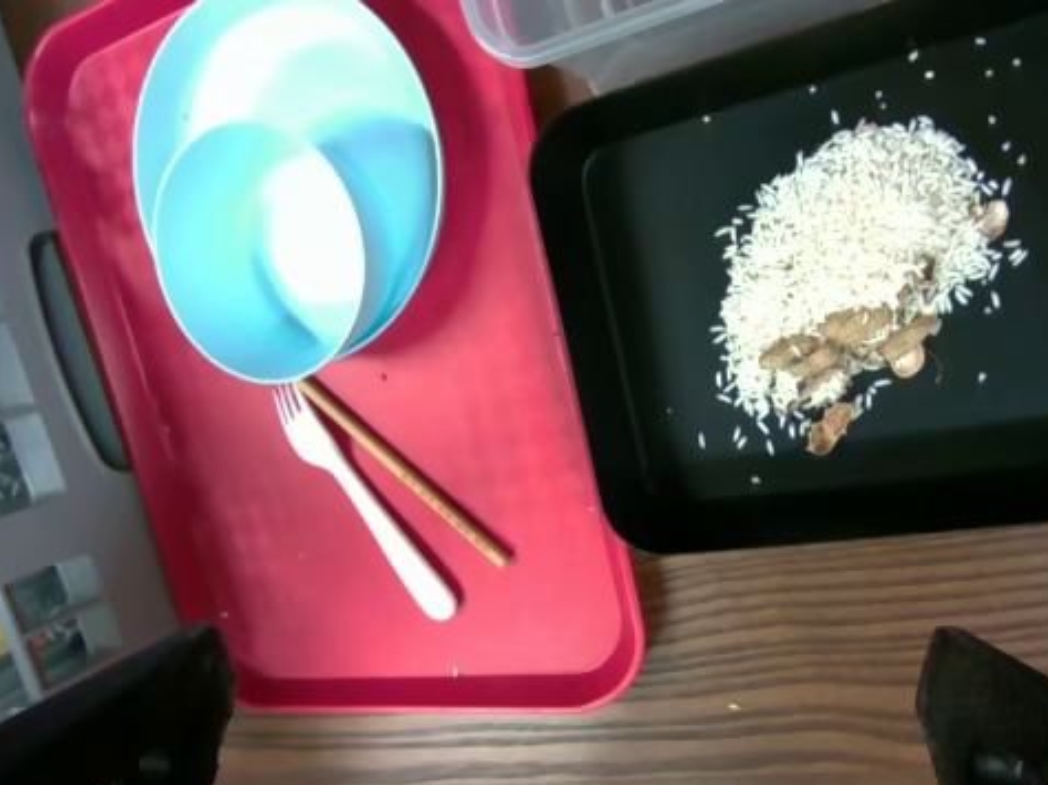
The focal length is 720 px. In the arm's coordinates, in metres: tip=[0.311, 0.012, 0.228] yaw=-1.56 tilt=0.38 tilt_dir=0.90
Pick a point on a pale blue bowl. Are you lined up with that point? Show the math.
Pale blue bowl: pixel (259, 246)
Where the gripper would land: (738, 380)
Error right in the image: about -0.251 m
Error up in the image: about 0.059 m
Image right, in the arm's axes = (cos(yaw), sin(yaw)) = (cos(-1.56), sin(-1.56)) = (0.011, -1.000)
Image up, in the arm's axes = (-sin(yaw), cos(yaw)) = (1.000, 0.011)
Move = error right * image right + error up * image up = -0.251 * (0.011, -1.000) + 0.059 * (1.000, 0.011) = (0.056, 0.252) m
New position = tip + move = (0.311, 0.012) + (0.056, 0.252) = (0.367, 0.264) m
Length of the move = sqrt(0.056^2 + 0.252^2) = 0.258 m
Lined up (within 0.02 m)? 0.258 >= 0.02, so no
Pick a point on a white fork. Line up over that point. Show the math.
White fork: pixel (308, 434)
Where the gripper would land: (738, 380)
Error right in the image: about -0.227 m
Error up in the image: about -0.043 m
Image right, in the arm's axes = (cos(yaw), sin(yaw)) = (cos(-1.56), sin(-1.56)) = (0.011, -1.000)
Image up, in the arm's axes = (-sin(yaw), cos(yaw)) = (1.000, 0.011)
Move = error right * image right + error up * image up = -0.227 * (0.011, -1.000) + (-0.043) * (1.000, 0.011) = (-0.045, 0.227) m
New position = tip + move = (0.311, 0.012) + (-0.045, 0.227) = (0.266, 0.239) m
Length of the move = sqrt((-0.045)^2 + 0.227^2) = 0.231 m
Already lined up (within 0.02 m)? 0.231 >= 0.02, so no
